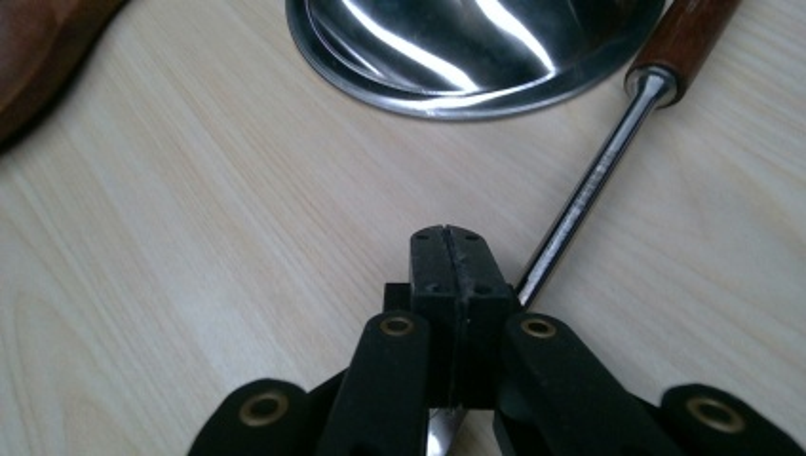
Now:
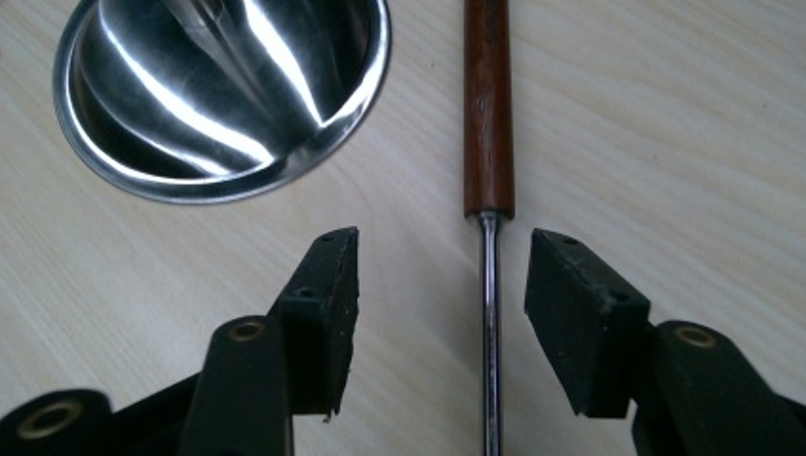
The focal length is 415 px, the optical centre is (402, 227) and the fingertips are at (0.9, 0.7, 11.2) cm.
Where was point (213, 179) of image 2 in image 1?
[473, 93]
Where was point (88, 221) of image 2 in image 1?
[323, 133]
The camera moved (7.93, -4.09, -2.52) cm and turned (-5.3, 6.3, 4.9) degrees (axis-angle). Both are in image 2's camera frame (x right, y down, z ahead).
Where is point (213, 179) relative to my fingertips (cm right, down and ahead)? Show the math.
In image 1: (473, 93)
Lens distortion: small
Corrected for the turn = (473, 93) rotated by (5.3, -6.3, -4.9) degrees = (415, 47)
Disparity in x = 415 − 213 = 202 px
Pixels from centre = 415 − 402 = 13 px
Depth = (focal length × move right − pixels from centre × move ahead) / disparity = (415 × 7.93 − 13 × (-2.52)) / 202 = (3290.95 − (-32.76)) / 202 = 3323.71 / 202 = 16.5 cm
Right of the camera = (x − centre x) × depth / focal length = (213 − 402) × 16.5 / 415 = -7.5 cm
Down from the camera = (y − centre y) × depth / focal length = (179 − 227) × 16.5 / 415 = -1.9 cm
From the fingertips = (right, down, depth) − fingertips = (-7.5, -1.9, 16.5) − (0.9, 0.7, 11.2) = (-8.4, -2.6, 5.3) cm
If I closed now, would that point be between the fingertips? no
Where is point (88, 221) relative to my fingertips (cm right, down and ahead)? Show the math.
In image 1: (323, 133)
Lens distortion: small
Corrected for the turn = (323, 133) rotated by (5.3, -6.3, -4.9) degrees = (262, 98)
Disparity in x = 262 − 88 = 174 px
Pixels from centre = 262 − 402 = -140 px
Depth = (focal length × move right − pixels from centre × move ahead) / disparity = (415 × 7.93 − (-140) × (-2.52)) / 174 = (3290.95 − 352.8) / 174 = 2938.15 / 174 = 16.9 cm
Right of the camera = (x − centre x) × depth / focal length = (88 − 402) × 16.9 / 415 = -12.8 cm
Down from the camera = (y − centre y) × depth / focal length = (221 − 227) × 16.9 / 415 = -0.2 cm
From the fingertips = (right, down, depth) − fingertips = (-12.8, -0.2, 16.9) − (0.9, 0.7, 11.2) = (-13.7, -0.9, 5.7) cm
If I closed now, would that point be between the fingertips? no
